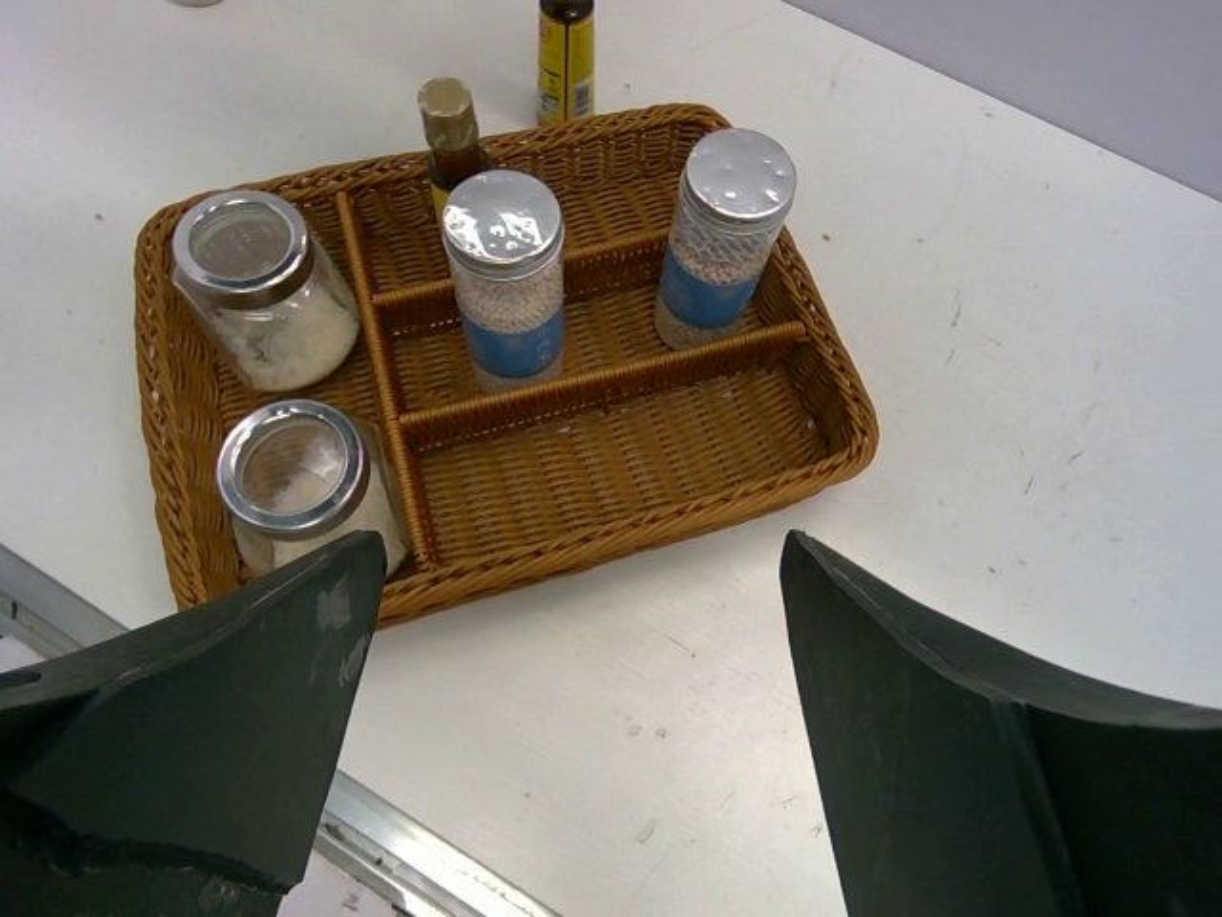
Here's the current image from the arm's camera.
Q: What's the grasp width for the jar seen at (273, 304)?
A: 7.9 cm.
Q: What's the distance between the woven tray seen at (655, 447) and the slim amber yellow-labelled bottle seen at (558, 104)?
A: 27.2 cm.
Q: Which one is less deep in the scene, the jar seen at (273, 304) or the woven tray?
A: The jar.
